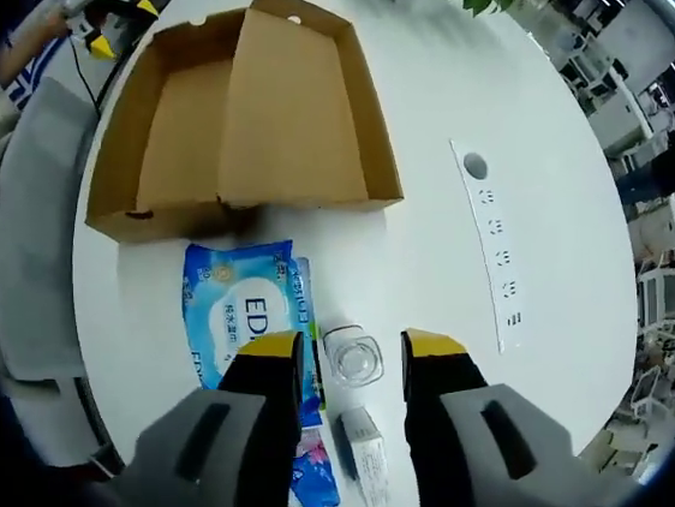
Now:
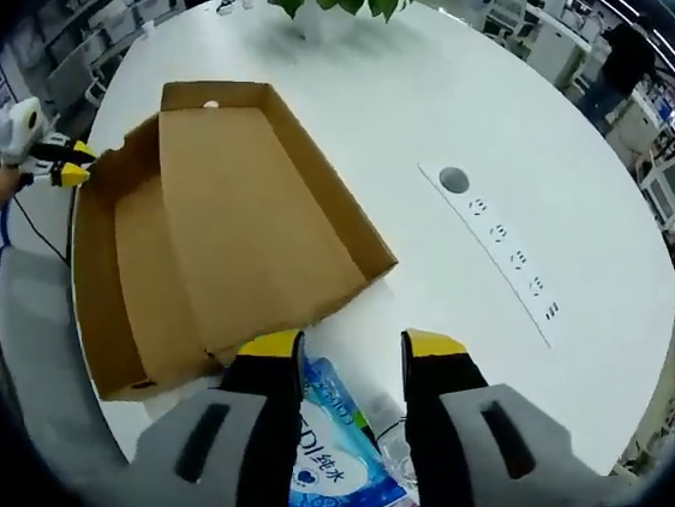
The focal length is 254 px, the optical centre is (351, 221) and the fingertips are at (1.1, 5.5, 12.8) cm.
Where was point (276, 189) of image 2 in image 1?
[326, 104]
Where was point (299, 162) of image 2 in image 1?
[352, 92]
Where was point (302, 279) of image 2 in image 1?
[319, 177]
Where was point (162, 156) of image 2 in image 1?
[241, 41]
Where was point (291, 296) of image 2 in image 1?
[301, 184]
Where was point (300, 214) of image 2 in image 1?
[338, 131]
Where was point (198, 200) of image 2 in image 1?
[261, 84]
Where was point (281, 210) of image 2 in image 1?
[324, 121]
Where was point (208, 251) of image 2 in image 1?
[254, 123]
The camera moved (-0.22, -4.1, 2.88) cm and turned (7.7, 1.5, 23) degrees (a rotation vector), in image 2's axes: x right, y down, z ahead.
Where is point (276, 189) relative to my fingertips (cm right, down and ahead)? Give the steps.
Same point in image 1: (326, 104)
Lens distortion: too large to triangulate
Depth ≈ 24.9 cm
Right of the camera ≈ -7.6 cm
Down from the camera ≈ -3.3 cm
Offset = (right, down, depth) − fingertips = (-7.6, -3.3, 24.9) − (1.1, 5.5, 12.8) = (-8.7, -8.8, 12.1) cm
Would the fingertips close on that exact spot? no
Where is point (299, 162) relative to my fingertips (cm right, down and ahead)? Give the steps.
Same point in image 1: (352, 92)
Lens distortion: too large to triangulate
Depth ≈ 27.6 cm
Right of the camera ≈ -5.8 cm
Down from the camera ≈ -6.6 cm
Offset = (right, down, depth) − fingertips = (-5.8, -6.6, 27.6) − (1.1, 5.5, 12.8) = (-6.9, -12.1, 14.8) cm
Would the fingertips close on that exact spot? no
